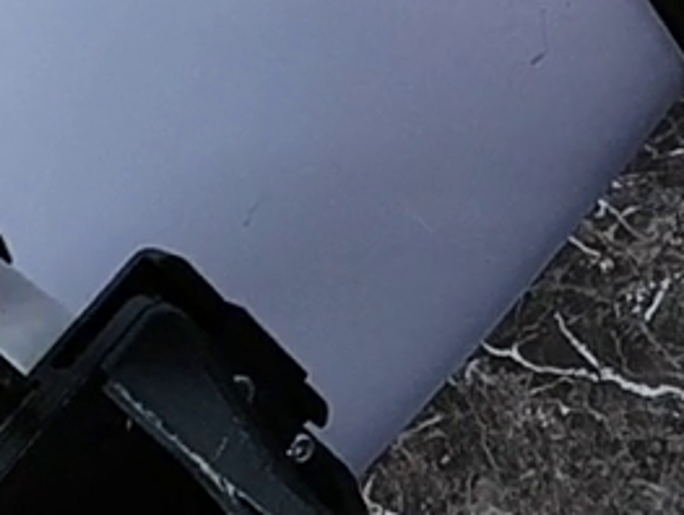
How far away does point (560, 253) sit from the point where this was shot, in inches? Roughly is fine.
Roughly 30 inches.
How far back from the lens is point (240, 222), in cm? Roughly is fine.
Depth: 69 centimeters.
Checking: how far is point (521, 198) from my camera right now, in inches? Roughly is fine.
31 inches from the camera.
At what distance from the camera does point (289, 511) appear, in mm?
It's 140 millimeters away.
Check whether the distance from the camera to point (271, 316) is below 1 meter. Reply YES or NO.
YES
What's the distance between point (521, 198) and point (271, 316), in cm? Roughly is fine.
I'd say 25 centimeters.
